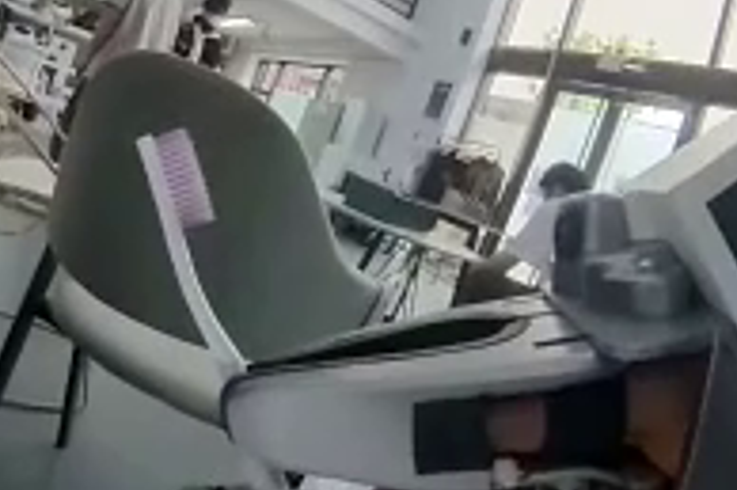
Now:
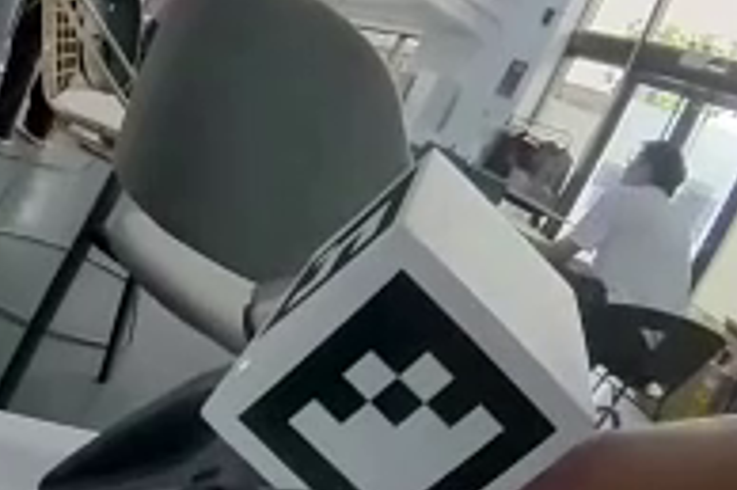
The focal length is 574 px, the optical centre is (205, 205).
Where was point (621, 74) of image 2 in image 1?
[542, 83]
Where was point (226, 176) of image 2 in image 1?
[155, 245]
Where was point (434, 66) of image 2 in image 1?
[362, 94]
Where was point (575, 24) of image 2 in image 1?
[493, 41]
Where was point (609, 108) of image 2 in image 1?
[535, 117]
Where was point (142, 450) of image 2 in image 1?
out of view
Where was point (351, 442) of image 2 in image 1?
out of view
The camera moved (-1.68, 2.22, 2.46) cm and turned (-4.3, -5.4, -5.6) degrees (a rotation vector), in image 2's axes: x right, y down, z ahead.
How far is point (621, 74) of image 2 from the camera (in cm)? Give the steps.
In image 1: (542, 83)
Lens distortion: too large to triangulate
Depth ~ 464.2 cm
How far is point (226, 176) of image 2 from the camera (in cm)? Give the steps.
In image 1: (155, 245)
Lens distortion: small
Corrected for the turn = (155, 245) rotated by (4.3, 5.4, 5.6) degrees = (208, 199)
Parallax in y = 199 - 176 = 23 px
Pixels from centre = 199 - 205 = -6 px
Depth = (focal length * move down - pixels from centre * move ahead) / parallax = (574 * 2.22 - (-6) * 2.46) / 23 = (1274.28 - (-14.76)) / 23 = 1289.04 / 23 = 56.0 cm
